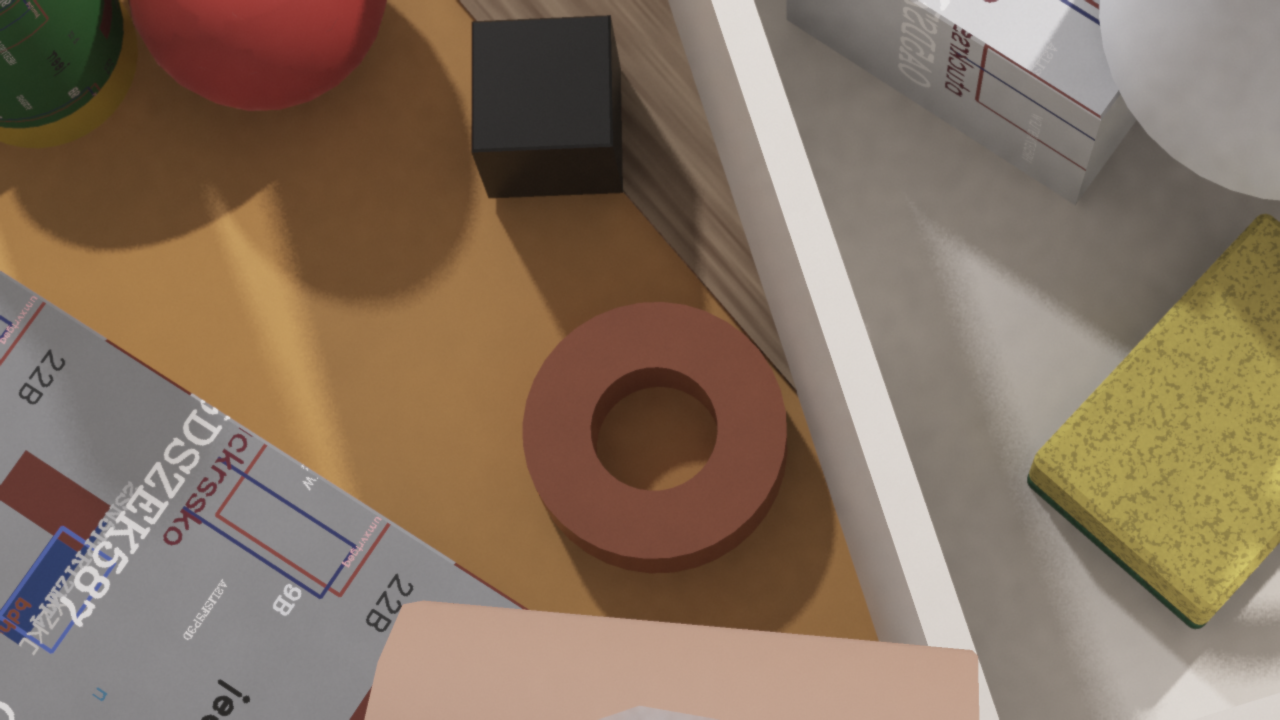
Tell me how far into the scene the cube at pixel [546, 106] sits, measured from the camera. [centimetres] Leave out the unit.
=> 62.6
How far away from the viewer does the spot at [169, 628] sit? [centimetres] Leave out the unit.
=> 57.5
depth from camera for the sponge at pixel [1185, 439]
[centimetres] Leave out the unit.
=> 60.3
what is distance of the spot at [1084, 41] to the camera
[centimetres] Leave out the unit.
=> 59.4
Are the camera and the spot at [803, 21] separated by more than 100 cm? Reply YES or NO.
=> NO
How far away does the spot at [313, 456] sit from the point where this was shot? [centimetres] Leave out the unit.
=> 64.5
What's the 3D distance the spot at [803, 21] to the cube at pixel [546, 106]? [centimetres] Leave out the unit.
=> 7.9
